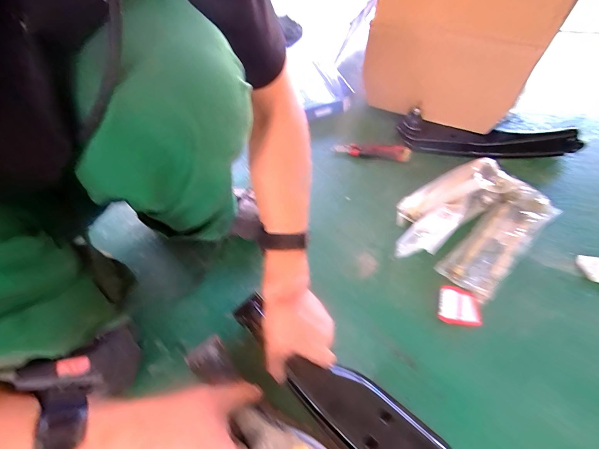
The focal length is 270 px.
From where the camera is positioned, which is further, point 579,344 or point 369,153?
point 369,153

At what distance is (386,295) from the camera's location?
0.463 meters

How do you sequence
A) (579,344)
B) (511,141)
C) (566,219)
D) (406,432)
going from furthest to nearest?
(511,141) > (566,219) > (579,344) > (406,432)

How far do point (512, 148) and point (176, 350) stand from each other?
2.540 feet

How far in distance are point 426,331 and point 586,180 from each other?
0.501 metres

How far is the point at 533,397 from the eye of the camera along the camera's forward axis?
1.238 ft

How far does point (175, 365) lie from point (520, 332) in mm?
532

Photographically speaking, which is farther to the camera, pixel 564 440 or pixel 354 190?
pixel 354 190

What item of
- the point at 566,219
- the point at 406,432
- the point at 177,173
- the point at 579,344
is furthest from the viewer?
the point at 566,219

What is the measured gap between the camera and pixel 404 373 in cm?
39.9

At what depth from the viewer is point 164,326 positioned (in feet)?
1.498

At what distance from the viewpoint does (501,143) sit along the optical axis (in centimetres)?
60.0

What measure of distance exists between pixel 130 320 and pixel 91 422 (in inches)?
8.41

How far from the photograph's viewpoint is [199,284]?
0.494 m

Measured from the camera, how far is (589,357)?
15.74 inches

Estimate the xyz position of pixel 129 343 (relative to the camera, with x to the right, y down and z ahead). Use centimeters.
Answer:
(-26.9, 18.8, 43.4)

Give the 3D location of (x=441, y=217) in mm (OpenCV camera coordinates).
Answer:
(244, -12, 471)

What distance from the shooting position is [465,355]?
1.330 ft

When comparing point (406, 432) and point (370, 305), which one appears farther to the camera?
point (370, 305)

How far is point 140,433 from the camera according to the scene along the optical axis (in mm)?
271

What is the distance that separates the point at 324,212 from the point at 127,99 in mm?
427

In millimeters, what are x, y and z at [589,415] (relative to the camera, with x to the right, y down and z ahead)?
(391, 257, 369)

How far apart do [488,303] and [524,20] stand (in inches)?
18.69
